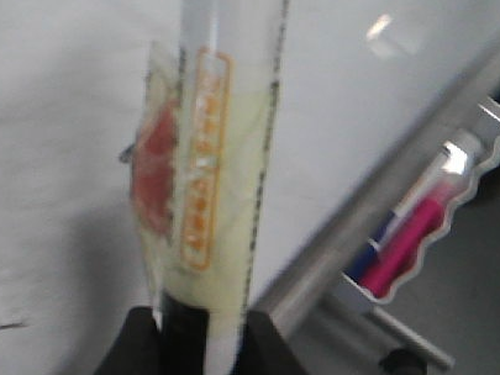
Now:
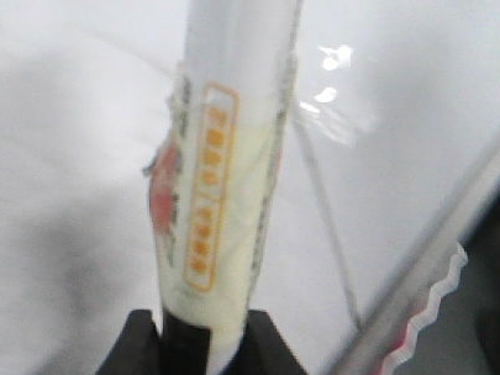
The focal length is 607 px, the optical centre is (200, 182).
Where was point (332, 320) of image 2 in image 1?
[339, 182]
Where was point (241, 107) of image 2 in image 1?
moved
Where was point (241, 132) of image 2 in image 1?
moved
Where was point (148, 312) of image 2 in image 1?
on the gripper
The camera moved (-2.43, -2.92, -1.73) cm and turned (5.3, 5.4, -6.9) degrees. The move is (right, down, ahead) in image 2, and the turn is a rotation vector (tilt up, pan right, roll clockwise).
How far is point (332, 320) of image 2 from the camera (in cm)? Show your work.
Match in image 1: (339, 182)
Lens distortion: small
With the camera's turn undone = (339, 182) rotated by (-5.3, -5.4, 6.9) degrees = (276, 251)
Disparity in y = 251 - 320 = -69 px
Pixels from centre = 251 - 182 = 69 px
Depth = (focal length * move down - pixels from centre * move ahead) / disparity = (607 * (-2.92) - 69 * (-1.73)) / (-69) = (-1772.44 - (-119.37)) / (-69) = -1653.07 / (-69) = 24.0 cm
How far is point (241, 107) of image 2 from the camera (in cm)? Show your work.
Match in image 1: it moved, so can't triangulate
Depth ≈ 9.7 cm
